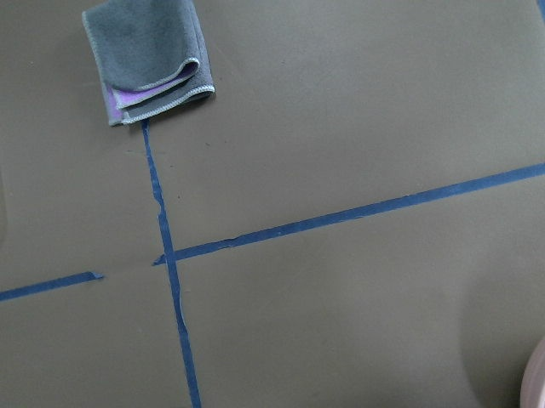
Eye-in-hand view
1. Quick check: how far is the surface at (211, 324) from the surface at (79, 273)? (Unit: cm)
15.2 centimeters
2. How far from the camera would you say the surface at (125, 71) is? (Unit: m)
0.408 meters
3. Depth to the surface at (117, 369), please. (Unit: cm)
39.4 centimeters
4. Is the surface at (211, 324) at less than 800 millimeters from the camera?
yes
